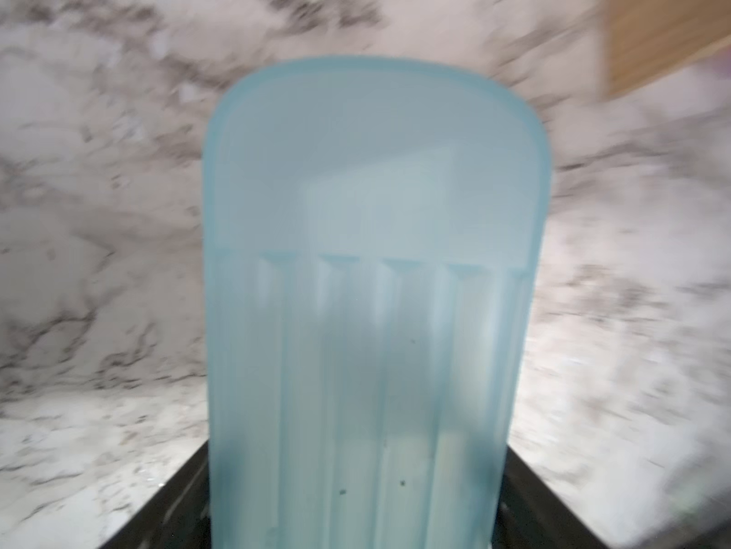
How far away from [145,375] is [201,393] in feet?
0.09

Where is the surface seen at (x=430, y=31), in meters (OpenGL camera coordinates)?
(0.038, 0.136, -0.188)

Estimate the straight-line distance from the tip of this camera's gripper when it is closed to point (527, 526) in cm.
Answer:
4.7

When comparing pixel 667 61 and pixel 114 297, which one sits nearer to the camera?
pixel 114 297

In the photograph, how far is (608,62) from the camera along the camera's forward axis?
0.24 metres

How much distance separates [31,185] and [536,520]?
20.8 cm

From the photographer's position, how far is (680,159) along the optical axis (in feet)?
0.87

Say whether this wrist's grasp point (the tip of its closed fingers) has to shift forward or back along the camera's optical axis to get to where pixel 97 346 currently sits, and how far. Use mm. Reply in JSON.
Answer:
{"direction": "forward", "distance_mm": 38}

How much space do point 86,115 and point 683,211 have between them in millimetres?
410

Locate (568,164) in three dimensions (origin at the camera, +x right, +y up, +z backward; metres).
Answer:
(0.143, 0.072, -0.226)

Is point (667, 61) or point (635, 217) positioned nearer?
point (667, 61)

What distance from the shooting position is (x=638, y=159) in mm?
250

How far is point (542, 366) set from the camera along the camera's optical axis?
220 mm

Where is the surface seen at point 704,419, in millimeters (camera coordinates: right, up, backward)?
(296, -118, -280)

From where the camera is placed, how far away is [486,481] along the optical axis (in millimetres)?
65

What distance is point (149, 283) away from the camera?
139 mm

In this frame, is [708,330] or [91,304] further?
[708,330]

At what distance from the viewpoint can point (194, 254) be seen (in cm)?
14.6

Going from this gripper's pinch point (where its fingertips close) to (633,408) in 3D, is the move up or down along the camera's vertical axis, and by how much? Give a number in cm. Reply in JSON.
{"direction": "down", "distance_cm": 4.7}

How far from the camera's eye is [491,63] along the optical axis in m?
0.20

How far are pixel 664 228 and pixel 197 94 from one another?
0.35 meters

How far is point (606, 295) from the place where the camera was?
0.786ft

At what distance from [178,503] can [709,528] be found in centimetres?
44.4

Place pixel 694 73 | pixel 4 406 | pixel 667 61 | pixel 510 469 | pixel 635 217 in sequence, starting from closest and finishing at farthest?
pixel 510 469 → pixel 4 406 → pixel 667 61 → pixel 635 217 → pixel 694 73

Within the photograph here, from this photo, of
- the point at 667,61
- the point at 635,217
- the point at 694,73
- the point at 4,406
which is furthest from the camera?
the point at 694,73

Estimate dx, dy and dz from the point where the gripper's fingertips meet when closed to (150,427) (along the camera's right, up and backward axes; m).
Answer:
(-0.098, -0.016, -0.045)

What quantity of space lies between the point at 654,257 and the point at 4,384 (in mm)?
409
